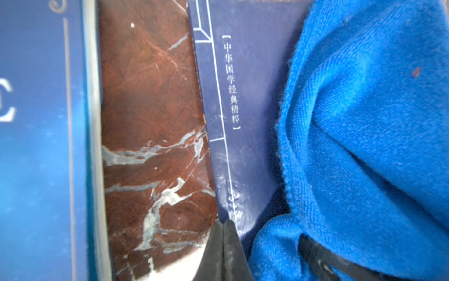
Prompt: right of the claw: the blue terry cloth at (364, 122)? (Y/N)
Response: Y.

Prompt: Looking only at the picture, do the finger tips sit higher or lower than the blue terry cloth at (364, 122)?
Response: Lower.

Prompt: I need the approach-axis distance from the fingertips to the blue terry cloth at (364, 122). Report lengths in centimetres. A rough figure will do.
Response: Roughly 2 centimetres.

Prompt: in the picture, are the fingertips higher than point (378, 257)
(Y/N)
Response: Y.

